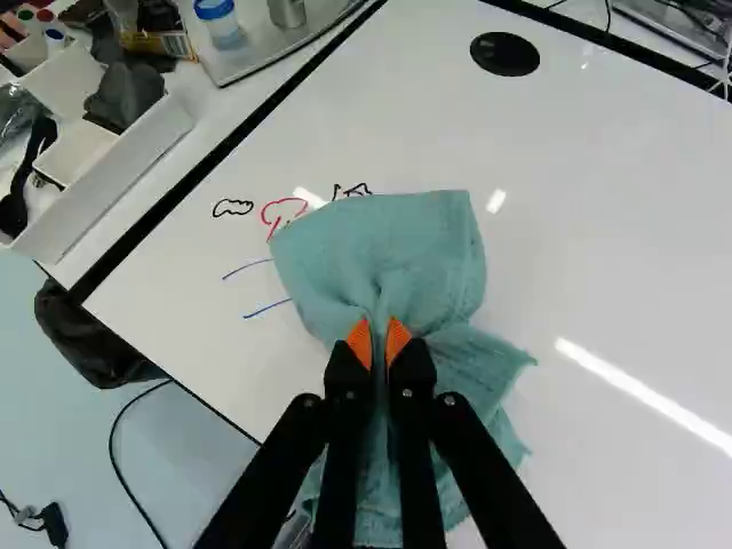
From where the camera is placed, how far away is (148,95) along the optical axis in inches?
12.35

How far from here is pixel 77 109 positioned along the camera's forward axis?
335mm

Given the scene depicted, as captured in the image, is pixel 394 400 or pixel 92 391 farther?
pixel 92 391

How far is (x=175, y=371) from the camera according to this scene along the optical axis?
0.700 ft

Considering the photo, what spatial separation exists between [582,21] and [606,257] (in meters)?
0.37

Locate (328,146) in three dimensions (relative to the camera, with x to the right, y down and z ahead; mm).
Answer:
(-50, -147, 292)

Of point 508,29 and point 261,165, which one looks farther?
point 508,29

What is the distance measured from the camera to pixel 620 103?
1.036 ft

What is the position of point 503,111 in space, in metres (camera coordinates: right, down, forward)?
(0.147, -0.198, 0.311)

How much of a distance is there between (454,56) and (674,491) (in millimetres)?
481

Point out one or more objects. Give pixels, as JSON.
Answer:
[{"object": "towel", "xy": [382, 246]}]

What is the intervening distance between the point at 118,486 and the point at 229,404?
1.09 m

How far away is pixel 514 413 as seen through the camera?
20.4cm

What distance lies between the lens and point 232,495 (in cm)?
8.7

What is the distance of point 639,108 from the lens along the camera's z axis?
313 mm

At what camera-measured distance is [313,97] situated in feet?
1.03

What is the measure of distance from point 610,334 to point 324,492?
25.4cm

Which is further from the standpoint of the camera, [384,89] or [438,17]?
[438,17]
